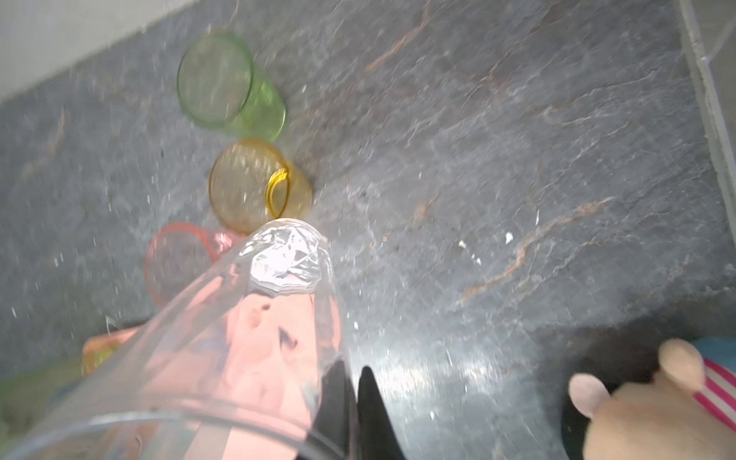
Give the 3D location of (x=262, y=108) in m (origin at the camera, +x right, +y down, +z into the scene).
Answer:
(-0.092, -0.117, 0.265)

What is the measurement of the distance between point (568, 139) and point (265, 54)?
36.1 cm

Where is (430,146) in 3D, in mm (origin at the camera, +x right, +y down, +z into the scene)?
(89, -89, 291)

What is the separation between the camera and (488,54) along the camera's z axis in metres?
0.28

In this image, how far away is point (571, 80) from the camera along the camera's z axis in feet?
0.86

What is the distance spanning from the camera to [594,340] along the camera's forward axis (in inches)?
10.32

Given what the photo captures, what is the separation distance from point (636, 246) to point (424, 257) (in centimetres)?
20.2

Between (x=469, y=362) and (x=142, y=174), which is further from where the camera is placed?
(x=142, y=174)

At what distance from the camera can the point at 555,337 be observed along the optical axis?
0.884ft

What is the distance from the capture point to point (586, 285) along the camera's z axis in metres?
0.26

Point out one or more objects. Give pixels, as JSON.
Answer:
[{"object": "clear glass", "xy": [223, 338]}]

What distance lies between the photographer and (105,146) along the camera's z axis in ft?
1.27

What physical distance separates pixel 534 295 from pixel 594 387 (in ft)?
0.27

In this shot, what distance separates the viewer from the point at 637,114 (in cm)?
25.1

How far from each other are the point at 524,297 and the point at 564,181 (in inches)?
4.70

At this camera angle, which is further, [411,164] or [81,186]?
[81,186]

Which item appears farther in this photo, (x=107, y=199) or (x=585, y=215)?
(x=107, y=199)

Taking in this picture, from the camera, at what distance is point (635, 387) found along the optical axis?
22.8 centimetres
